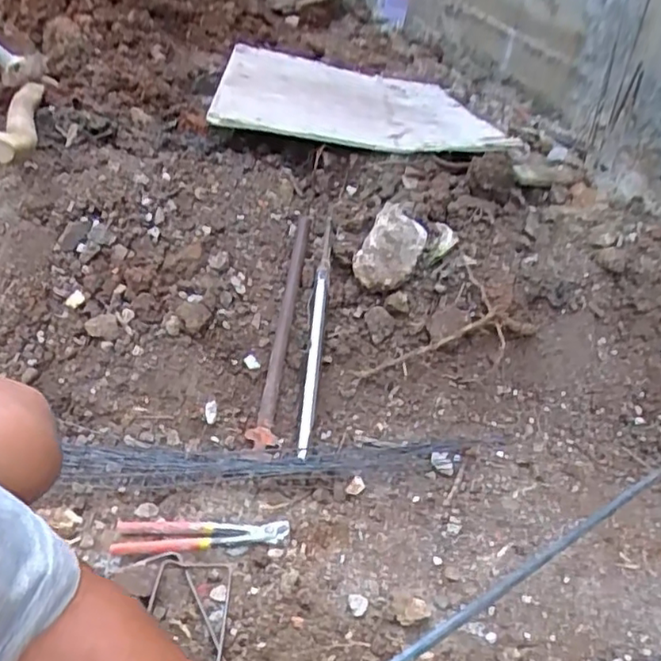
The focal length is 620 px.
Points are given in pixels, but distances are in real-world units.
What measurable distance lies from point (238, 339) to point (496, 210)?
514mm

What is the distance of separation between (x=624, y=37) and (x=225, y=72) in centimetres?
133.9

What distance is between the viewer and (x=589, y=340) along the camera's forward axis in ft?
3.454

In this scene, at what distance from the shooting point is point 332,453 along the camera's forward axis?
36.14 inches

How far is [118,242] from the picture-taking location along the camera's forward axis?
0.998 meters

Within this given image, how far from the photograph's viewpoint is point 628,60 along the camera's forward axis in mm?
2007

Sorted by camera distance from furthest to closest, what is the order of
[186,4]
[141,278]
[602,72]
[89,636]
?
[602,72], [186,4], [141,278], [89,636]

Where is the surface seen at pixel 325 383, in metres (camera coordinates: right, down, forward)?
(-0.008, 0.085, 0.993)

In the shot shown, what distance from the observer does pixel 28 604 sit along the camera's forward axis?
10.52 inches

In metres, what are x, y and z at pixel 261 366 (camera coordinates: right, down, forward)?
(-0.110, 0.057, 0.984)

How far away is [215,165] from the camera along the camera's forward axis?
1.130 meters

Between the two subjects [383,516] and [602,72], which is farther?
[602,72]

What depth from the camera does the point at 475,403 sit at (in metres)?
1.000

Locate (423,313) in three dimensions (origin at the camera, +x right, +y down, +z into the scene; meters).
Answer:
(0.154, -0.028, 1.030)

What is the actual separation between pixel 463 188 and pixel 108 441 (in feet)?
2.409

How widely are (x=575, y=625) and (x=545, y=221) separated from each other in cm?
68.6

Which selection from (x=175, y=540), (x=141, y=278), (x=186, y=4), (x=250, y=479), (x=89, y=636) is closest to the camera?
(x=89, y=636)

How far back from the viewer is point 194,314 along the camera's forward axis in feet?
3.170

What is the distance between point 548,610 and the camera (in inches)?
28.83

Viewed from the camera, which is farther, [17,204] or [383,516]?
[17,204]

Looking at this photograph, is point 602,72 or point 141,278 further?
point 602,72

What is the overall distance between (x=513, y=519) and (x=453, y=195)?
0.575m

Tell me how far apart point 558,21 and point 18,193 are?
2.287 metres
